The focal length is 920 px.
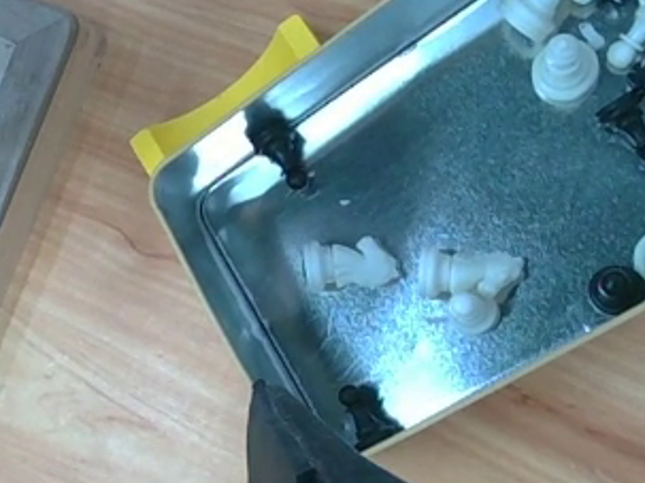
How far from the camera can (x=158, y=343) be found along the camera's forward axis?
34.8 centimetres

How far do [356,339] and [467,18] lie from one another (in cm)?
11.5

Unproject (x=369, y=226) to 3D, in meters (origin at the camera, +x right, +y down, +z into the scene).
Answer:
(0.015, -0.005, 0.331)

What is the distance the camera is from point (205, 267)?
1.020 ft

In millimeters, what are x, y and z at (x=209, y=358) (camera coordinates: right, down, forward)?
(-43, 44, 342)

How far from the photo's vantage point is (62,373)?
1.172 feet

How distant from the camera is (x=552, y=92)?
315 mm

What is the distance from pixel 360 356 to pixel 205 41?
0.13 meters

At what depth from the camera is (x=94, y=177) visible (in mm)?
361

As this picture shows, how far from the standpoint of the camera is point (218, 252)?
1.111ft

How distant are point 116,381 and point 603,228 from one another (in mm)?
182

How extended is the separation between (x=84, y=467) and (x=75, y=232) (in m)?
0.09

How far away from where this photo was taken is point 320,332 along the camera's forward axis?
1.082 feet

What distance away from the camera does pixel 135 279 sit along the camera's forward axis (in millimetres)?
353

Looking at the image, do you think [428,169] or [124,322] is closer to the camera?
[428,169]

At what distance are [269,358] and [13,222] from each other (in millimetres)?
117

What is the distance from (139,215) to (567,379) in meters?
0.17

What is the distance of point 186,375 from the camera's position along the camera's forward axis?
0.34 m

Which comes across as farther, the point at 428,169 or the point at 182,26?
the point at 182,26

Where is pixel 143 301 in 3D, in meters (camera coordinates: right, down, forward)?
(-0.070, 0.023, 0.351)
